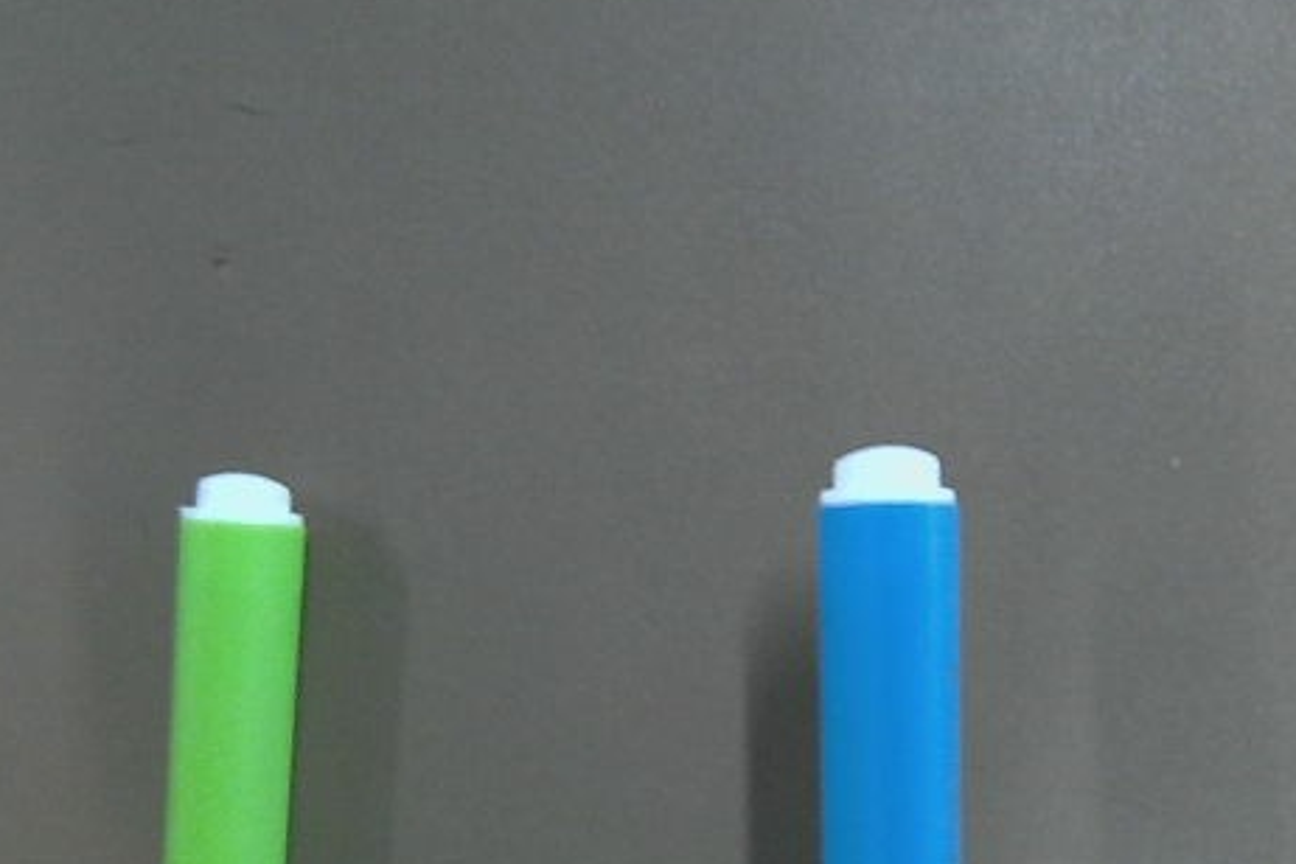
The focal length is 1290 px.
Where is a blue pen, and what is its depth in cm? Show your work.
Position in the image: (887, 590)
Edge pixels: (822, 842), (956, 841)
Span in pixels = √((956 - 822)² + (842 - 841)²) = 134 px
Physical span ≈ 1.6 cm
Depth = focal length · physical span / span in pixels = 1290 · 1.6 / 134 = 15.4 cm
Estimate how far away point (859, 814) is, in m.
0.15
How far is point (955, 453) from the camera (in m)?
0.19
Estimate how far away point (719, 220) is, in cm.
19.0
